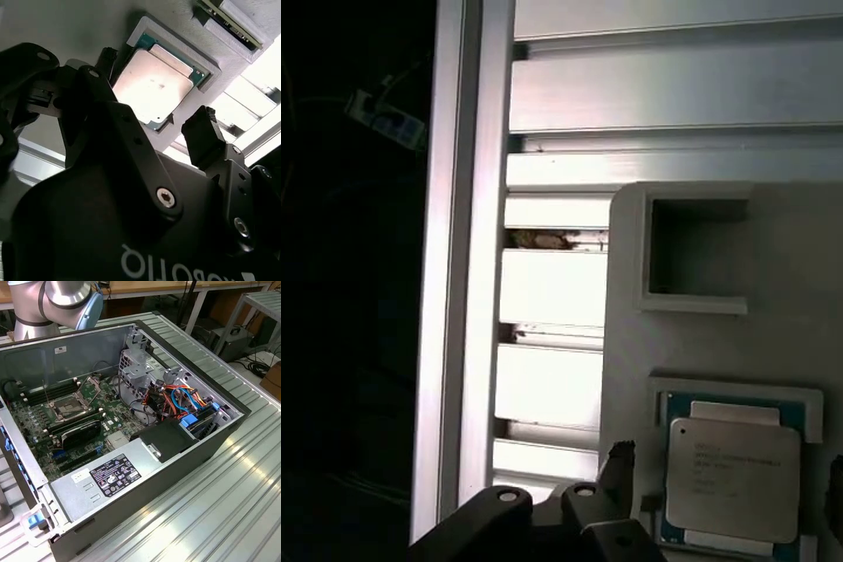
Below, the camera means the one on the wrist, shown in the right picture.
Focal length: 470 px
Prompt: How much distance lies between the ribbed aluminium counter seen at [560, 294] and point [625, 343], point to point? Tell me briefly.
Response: Somewhere around 34 mm.

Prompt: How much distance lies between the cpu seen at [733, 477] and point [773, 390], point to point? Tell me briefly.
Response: Somewhere around 32 mm.

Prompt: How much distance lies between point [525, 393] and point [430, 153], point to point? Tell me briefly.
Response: Somewhere around 111 mm.

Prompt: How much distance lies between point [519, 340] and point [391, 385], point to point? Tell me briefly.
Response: Somewhere around 1005 mm.

